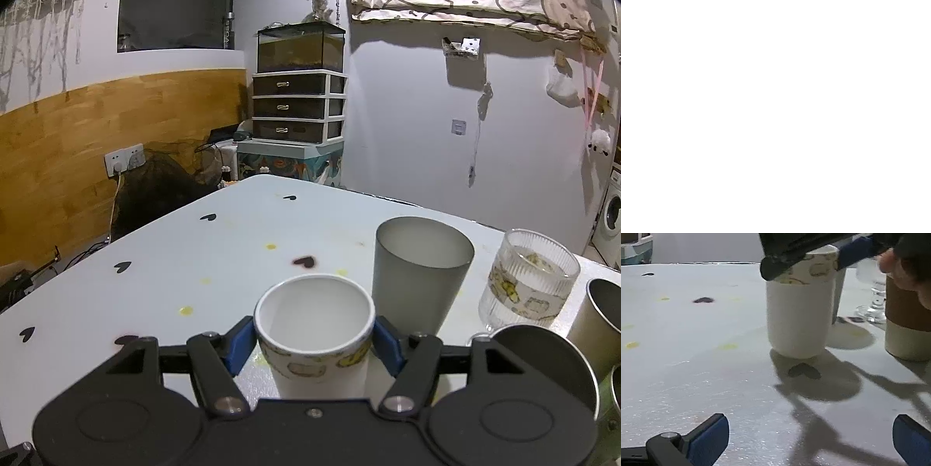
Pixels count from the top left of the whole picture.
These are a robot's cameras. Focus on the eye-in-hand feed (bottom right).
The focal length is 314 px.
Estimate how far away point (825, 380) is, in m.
0.271
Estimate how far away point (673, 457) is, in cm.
8.2
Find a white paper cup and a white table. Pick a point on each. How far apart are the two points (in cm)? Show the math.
White paper cup: pixel (800, 309), depth ≈ 26.9 cm
White table: pixel (644, 376), depth ≈ 24.6 cm
Offset in the image plane ≈ 14.8 cm
Depth offset = 26.9 - 24.6 = 2.3 cm
Distance = √(offset in the image plane² + depth offset²) = √(14.8² + 2.3²) = 15.0 cm
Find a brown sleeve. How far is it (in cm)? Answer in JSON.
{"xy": [907, 309], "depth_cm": 29.3}
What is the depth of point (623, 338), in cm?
30.4
